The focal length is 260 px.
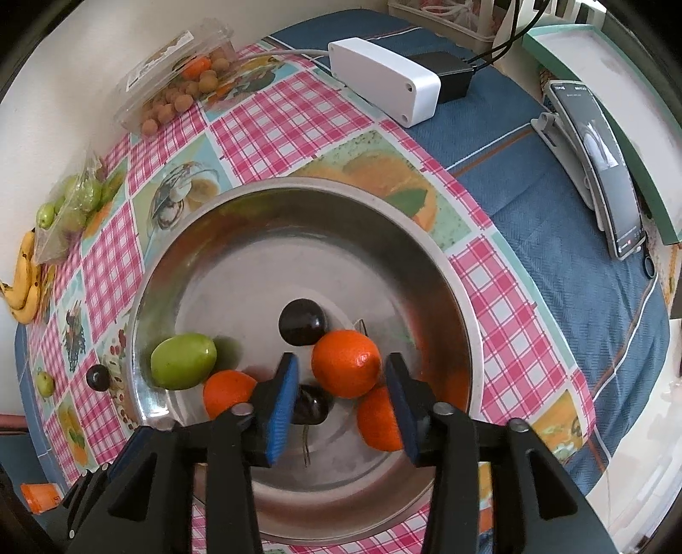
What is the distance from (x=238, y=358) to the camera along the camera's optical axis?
0.164m

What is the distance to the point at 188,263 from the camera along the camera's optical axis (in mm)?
165

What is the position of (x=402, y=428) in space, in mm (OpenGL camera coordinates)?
(22, -48, -82)

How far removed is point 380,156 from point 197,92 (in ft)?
0.870

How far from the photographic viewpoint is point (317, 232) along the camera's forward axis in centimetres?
16.2

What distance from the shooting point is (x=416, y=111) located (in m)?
0.158

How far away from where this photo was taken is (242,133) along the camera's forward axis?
200 millimetres

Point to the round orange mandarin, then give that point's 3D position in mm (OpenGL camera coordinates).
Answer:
[346,362], at (3, -32, -116)

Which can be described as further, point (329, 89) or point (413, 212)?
point (329, 89)

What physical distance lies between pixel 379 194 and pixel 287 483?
0.691ft

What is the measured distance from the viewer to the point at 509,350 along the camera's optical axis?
0.138 metres

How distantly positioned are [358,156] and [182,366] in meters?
0.190

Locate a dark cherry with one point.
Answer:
(312, 405)

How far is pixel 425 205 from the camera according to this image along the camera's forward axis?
0.534ft

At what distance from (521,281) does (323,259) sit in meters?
0.133

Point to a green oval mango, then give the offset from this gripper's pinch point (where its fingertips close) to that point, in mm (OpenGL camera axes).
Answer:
(184, 360), offset (-97, -6, -8)

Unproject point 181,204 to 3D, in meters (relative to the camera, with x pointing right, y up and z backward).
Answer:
(-0.144, 0.080, -0.197)

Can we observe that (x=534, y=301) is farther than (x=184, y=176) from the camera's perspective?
No

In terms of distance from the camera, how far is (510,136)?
164 mm

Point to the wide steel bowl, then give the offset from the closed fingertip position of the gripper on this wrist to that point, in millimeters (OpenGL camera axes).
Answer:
(425,255), offset (42, 55, 4)

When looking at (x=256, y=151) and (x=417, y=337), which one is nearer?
(x=417, y=337)
